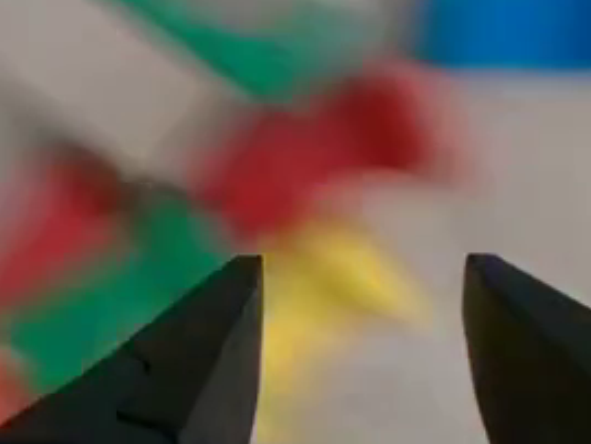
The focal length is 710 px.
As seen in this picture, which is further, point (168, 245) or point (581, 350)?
point (168, 245)

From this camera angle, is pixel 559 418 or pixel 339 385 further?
pixel 339 385

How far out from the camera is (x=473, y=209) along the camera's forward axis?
209 millimetres

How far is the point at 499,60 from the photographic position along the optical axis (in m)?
0.191

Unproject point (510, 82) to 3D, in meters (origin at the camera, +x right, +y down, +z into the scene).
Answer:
(0.061, -0.040, 0.199)

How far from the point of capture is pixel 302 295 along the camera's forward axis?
0.645 ft

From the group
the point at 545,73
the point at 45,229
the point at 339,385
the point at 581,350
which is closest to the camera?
the point at 581,350

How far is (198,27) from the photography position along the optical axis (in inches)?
7.21

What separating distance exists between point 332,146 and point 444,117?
0.119ft

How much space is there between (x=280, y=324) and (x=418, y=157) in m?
0.061

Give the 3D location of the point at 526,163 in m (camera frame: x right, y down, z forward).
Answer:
(0.068, -0.017, 0.206)

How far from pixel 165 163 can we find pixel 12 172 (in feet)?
0.142

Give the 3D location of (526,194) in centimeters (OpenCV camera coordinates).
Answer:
(6.8, -0.8, 20.9)

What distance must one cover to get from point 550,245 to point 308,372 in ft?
0.270

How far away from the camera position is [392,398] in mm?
225

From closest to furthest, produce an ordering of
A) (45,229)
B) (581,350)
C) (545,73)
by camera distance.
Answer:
(581,350) < (45,229) < (545,73)

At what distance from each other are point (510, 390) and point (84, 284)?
0.418 feet

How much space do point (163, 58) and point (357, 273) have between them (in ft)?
0.248

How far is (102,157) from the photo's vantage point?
0.194 metres

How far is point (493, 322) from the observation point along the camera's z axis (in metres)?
0.091

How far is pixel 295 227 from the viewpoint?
0.631ft

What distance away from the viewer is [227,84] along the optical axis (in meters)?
0.177
